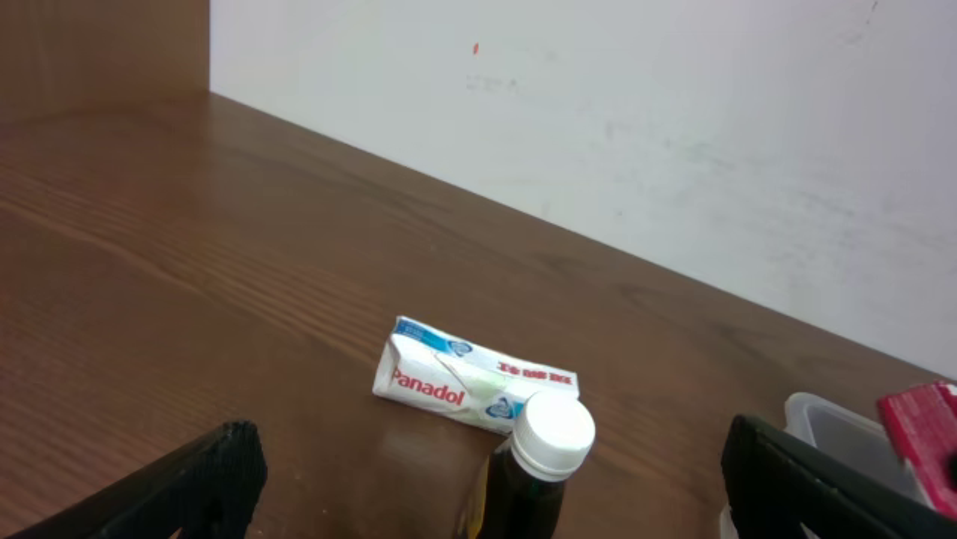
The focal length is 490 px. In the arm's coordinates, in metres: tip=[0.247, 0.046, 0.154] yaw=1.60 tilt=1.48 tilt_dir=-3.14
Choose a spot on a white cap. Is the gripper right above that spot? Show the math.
White cap: pixel (554, 434)
Going straight down, the gripper lands: below the image
Error right in the image ≈ 0.047 m
Error up in the image ≈ 0.061 m
Image right, in the arm's axes = (cos(yaw), sin(yaw)) = (cos(1.60), sin(1.60)) = (-0.029, 1.000)
Image up, in the arm's axes = (-sin(yaw), cos(yaw)) = (-1.000, -0.029)
Move = error right × image right + error up × image up = 0.047 × (-0.029, 1.000) + 0.061 × (-1.000, -0.029) = (-0.062, 0.045) m
Target = tip + move = (0.247, 0.046) + (-0.062, 0.045) = (0.185, 0.091) m
Length of the move = √((-0.062)² + 0.045²) = 0.077 m
Lined up (within 0.02 m)? 0.077 ≥ 0.02, so no
